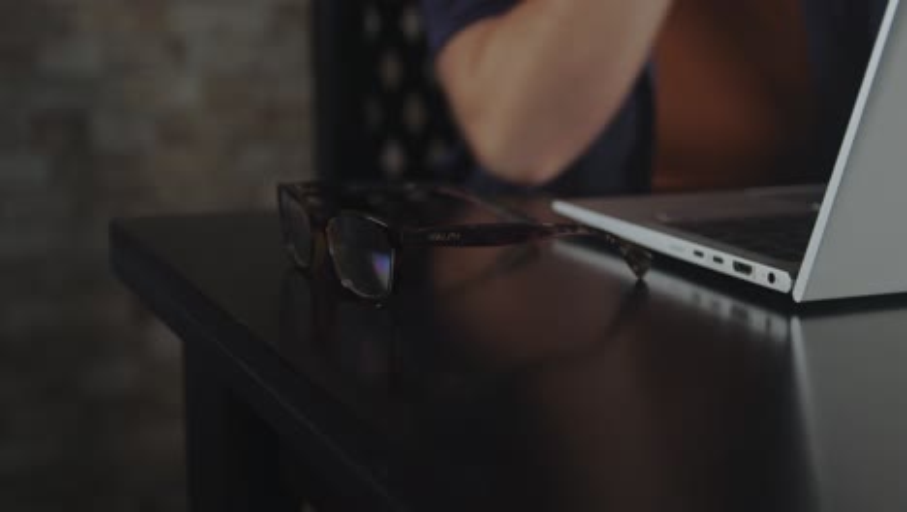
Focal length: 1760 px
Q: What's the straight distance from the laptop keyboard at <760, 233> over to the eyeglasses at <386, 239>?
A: roughly 20.6cm
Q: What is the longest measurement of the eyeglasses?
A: roughly 18.6cm
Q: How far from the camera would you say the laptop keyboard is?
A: roughly 91.4cm
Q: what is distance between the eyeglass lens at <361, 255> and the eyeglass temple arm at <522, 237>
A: roughly 9.5cm
